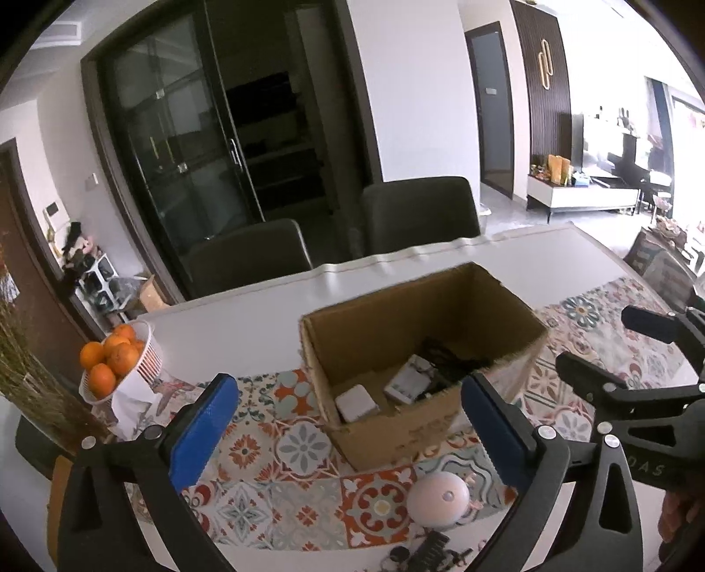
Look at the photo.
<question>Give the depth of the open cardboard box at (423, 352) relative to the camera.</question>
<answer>Depth: 15.6 inches.</answer>
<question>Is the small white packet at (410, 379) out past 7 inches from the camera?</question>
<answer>Yes</answer>
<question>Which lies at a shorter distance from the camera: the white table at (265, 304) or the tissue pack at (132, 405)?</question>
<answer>That would be the tissue pack.</answer>
